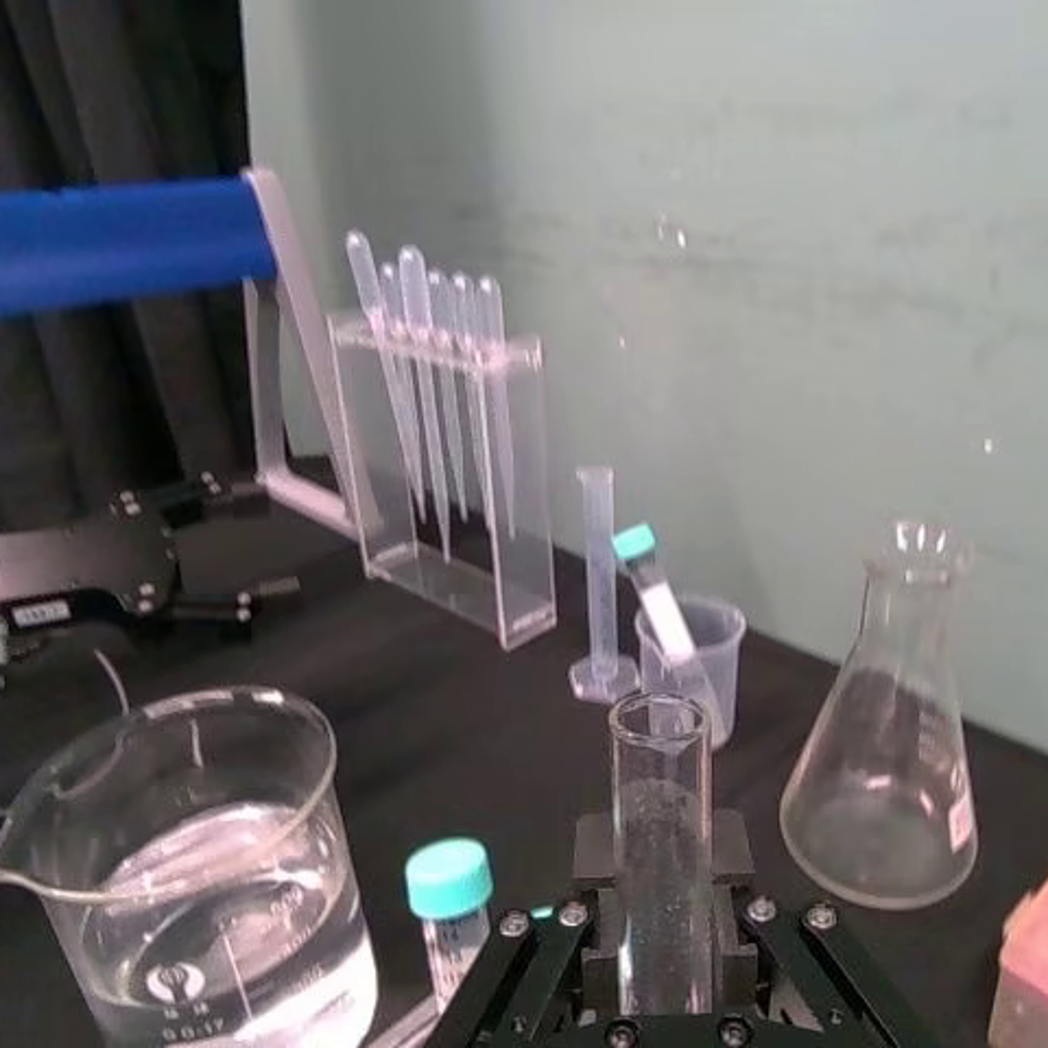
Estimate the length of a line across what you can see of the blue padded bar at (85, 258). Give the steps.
True span ≈ 7.1 cm
Edges: (82, 189), (88, 302)
Span in pixels = √((88 − 82)² + (302 − 189)²) = 113 px
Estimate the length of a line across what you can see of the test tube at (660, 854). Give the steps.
True span ≈ 1.7 cm
Edges: (613, 855), (709, 853)
Span in pixels = √((709 − 613)² + (855 − 853)²) = 96 px
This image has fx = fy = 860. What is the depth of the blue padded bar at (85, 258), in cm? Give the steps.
Distance = focal length × true span / span in pixels = 860 × 7.1 / 113 = 54.0 cm
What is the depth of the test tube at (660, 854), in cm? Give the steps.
Distance = focal length × true span / span in pixels = 860 × 1.7 / 96 = 15.2 cm
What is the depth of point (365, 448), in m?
0.62
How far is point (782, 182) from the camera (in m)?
0.75
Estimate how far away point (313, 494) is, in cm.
77.2
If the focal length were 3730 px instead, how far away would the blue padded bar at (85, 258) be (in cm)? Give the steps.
Distance = focal length × true span / span in pixels = 3730 × 7.1 / 113 = 234.4 cm
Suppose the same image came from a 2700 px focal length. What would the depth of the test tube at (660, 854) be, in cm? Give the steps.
Distance = focal length × true span / span in pixels = 2700 × 1.7 / 96 = 47.8 cm
